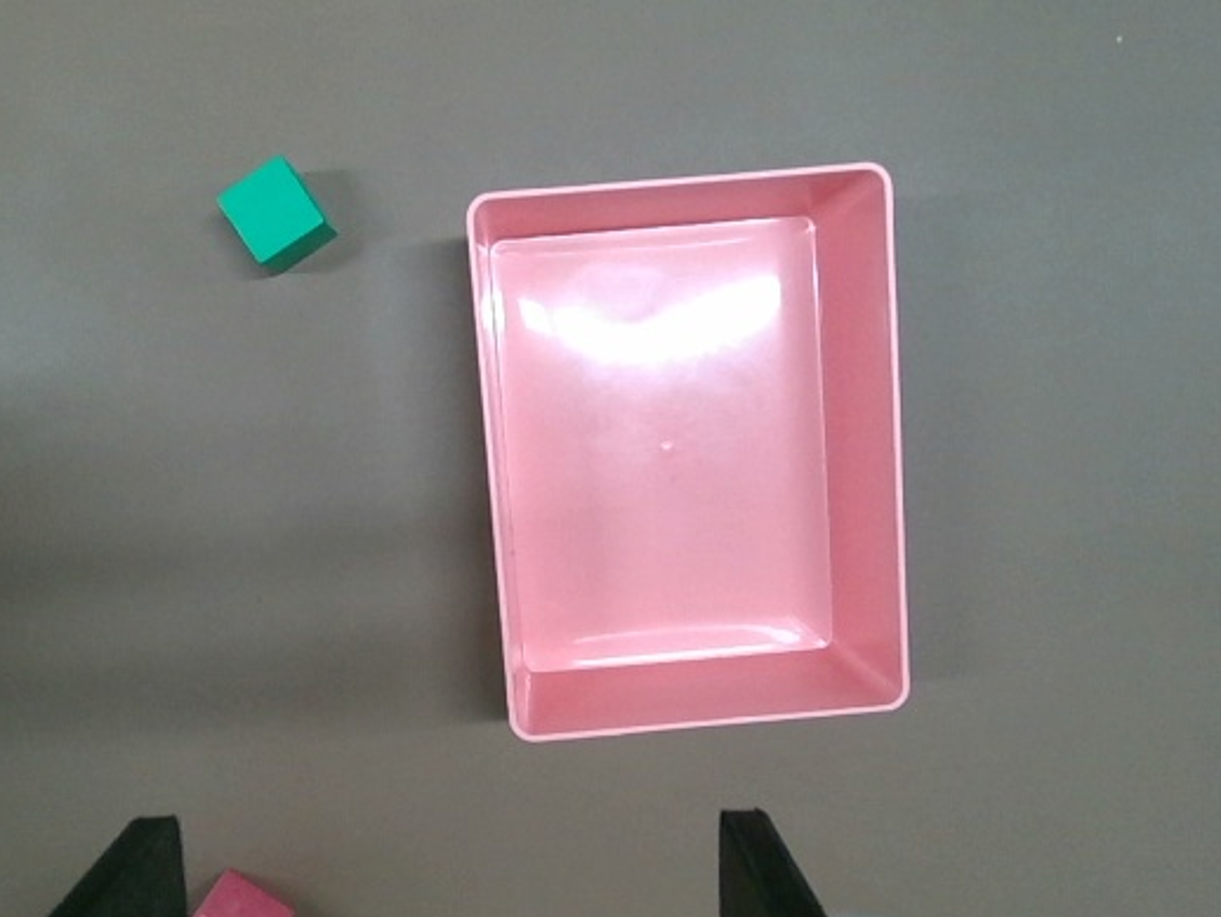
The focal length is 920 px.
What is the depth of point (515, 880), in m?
0.66
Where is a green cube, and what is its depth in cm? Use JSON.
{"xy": [276, 215], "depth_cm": 55.7}
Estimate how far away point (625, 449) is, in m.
0.62
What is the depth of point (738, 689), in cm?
58.4
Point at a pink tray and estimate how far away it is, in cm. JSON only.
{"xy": [875, 430], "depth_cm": 55.7}
